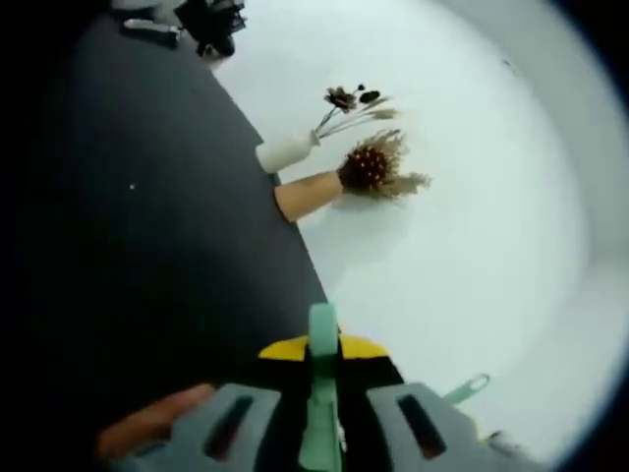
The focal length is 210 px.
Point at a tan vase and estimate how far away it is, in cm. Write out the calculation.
Position in the image: (307, 194)
Edges: (302, 178), (317, 209)
Span in the image = √((317 − 302)² + (209 − 178)²) = 34 px
Real span ≈ 7.4 cm
Depth = focal length × real span / span in the image = 210 × 7.4 / 34 = 45.7 cm
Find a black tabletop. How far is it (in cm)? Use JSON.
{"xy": [167, 256], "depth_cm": 9.3}
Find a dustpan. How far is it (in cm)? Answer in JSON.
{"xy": [321, 338], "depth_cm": 9.4}
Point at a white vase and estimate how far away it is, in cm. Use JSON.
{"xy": [286, 152], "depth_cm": 41.2}
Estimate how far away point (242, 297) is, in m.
0.16
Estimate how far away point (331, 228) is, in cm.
56.7
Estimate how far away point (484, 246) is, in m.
0.52
